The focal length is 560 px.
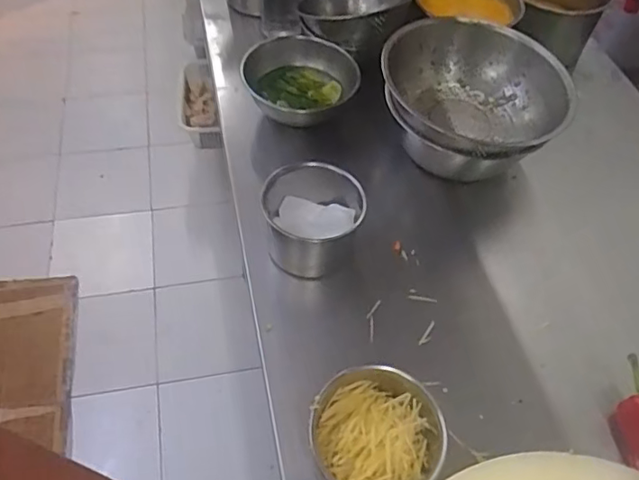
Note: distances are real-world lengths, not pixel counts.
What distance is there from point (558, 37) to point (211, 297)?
1079 mm

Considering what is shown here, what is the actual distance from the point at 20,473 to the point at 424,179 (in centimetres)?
64.2

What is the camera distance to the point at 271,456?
1341 millimetres

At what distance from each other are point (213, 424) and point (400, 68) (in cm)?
98.3

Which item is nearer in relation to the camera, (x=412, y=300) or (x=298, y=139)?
(x=412, y=300)

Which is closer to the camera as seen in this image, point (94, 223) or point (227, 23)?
point (227, 23)

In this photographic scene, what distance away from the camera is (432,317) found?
0.657 meters

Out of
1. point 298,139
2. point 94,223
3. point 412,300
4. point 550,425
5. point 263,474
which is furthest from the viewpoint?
point 94,223

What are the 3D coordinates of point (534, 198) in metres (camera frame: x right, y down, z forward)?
(0.306, -0.059, 0.803)

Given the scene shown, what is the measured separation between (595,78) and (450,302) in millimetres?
570

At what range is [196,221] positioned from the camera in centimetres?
178.8

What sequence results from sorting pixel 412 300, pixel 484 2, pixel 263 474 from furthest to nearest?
pixel 263 474 → pixel 484 2 → pixel 412 300

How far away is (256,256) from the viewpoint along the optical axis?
0.694 meters

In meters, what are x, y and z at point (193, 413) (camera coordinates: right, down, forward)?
(-0.315, 0.433, 1.395)

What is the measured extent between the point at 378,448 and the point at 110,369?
113.1 centimetres

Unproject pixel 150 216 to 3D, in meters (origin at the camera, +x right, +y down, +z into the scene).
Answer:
(-0.513, -0.070, 1.692)

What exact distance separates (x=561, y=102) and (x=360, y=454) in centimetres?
50.5

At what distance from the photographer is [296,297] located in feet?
2.293

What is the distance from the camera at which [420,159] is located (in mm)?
803

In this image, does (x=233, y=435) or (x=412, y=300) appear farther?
(x=233, y=435)

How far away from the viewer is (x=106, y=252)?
1624 mm

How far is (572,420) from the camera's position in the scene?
0.592 m

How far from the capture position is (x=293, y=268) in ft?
2.199
